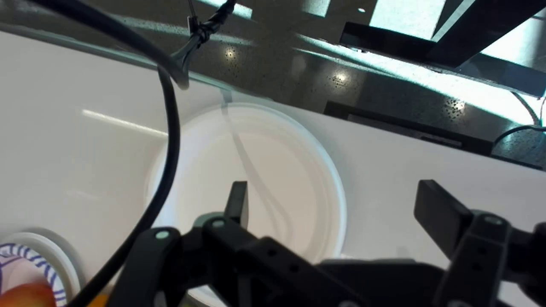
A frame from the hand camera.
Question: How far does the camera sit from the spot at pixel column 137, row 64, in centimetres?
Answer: 39.3 centimetres.

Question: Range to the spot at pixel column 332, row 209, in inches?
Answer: 13.0 inches.

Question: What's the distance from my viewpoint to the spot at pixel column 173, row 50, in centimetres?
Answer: 128.3 centimetres.

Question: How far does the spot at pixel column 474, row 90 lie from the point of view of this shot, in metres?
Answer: 1.042 metres.

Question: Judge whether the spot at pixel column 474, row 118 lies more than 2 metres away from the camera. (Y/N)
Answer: N.

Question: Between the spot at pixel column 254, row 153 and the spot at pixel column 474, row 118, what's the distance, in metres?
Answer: 0.993 metres.

